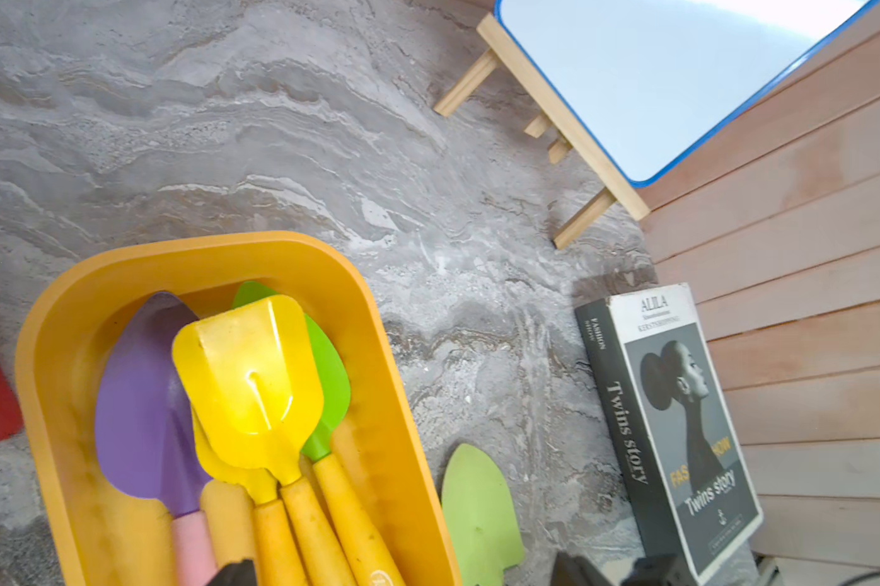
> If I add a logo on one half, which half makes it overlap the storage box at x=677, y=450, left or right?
right
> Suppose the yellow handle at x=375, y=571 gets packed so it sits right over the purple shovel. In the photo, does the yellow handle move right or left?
left
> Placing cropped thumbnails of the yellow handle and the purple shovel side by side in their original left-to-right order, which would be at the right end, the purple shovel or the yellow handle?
the yellow handle
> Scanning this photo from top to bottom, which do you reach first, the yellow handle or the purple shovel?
the purple shovel
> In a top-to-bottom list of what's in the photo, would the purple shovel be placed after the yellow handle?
no
